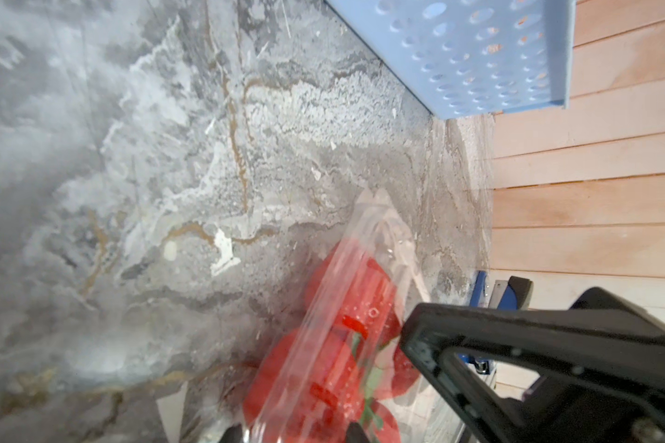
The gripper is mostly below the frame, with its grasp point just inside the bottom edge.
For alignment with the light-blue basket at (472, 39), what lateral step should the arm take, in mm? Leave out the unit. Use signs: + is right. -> +85
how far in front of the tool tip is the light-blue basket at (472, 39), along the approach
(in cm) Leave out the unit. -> 11.3
